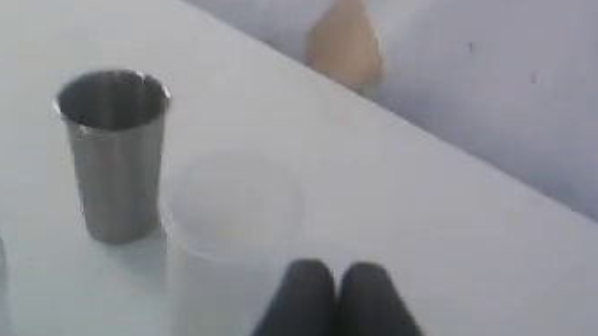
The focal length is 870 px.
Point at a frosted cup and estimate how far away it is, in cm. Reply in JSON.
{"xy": [233, 203], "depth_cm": 64.4}
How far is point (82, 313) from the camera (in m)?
0.70
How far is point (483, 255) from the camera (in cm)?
80.7
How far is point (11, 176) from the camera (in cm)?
82.3
